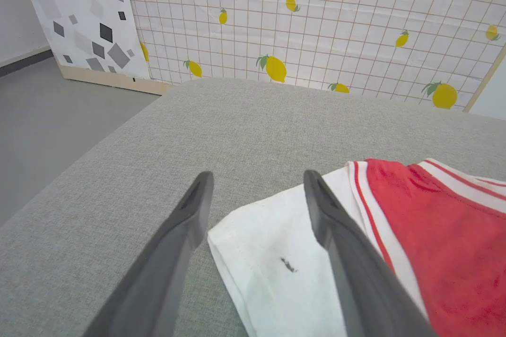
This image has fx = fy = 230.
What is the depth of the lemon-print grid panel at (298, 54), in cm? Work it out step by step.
Actual size ≈ 121.7 cm
Opposite edges: (149, 54), (498, 54)
Apparent size = 498 − 149 = 349 px
Distance = focal length × actual size / apparent size = 230 × 121.7 / 349 = 80.2 cm
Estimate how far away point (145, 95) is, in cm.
109.2
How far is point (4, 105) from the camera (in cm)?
101.4
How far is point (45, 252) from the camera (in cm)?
17.0
